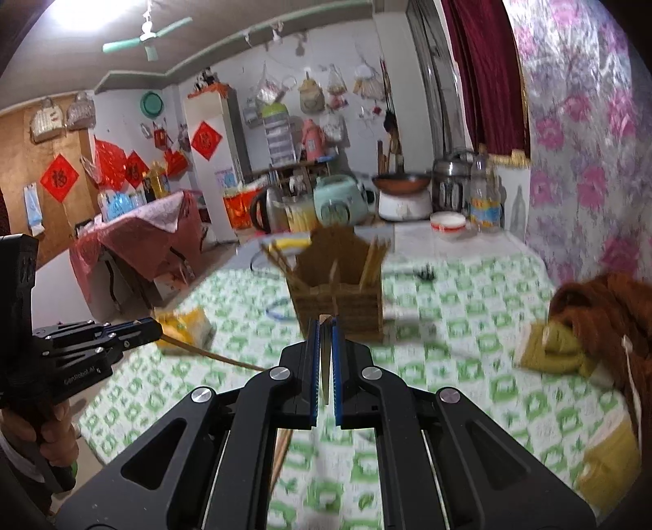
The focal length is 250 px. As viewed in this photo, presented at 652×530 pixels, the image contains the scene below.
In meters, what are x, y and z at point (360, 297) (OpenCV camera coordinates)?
(0.051, 0.055, 0.378)

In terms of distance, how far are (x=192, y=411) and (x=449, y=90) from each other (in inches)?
103.44

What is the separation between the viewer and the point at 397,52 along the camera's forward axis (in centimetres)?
161.1

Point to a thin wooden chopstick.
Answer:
(212, 356)

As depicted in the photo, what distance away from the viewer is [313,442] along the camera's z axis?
262mm

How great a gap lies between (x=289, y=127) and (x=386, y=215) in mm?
1596

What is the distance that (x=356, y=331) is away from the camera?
0.410 metres

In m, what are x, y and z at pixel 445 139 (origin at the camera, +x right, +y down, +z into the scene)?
(1.072, -1.101, 1.897)

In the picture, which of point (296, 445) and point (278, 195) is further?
point (278, 195)

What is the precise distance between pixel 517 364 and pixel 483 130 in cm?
99.1

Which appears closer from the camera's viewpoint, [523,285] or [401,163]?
[523,285]

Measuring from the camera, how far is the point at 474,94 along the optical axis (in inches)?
30.23

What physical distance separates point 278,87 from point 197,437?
111.02 inches

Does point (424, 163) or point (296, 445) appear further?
point (424, 163)

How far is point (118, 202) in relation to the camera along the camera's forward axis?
1280mm

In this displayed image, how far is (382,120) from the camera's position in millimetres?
2128

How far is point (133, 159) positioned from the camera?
1951 mm

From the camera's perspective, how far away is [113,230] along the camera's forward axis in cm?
110.3
